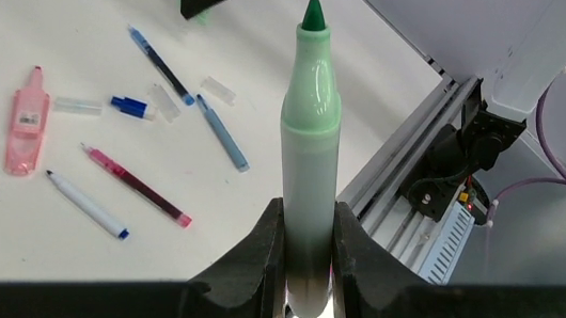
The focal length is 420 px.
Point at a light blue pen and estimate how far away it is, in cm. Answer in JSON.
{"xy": [221, 131], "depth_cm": 45.9}
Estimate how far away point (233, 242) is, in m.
0.406
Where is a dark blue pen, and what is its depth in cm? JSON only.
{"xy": [138, 37], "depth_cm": 47.3}
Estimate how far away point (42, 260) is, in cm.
32.0
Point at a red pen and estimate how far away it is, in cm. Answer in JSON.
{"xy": [97, 156], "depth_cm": 37.9}
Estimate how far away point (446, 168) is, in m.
0.584
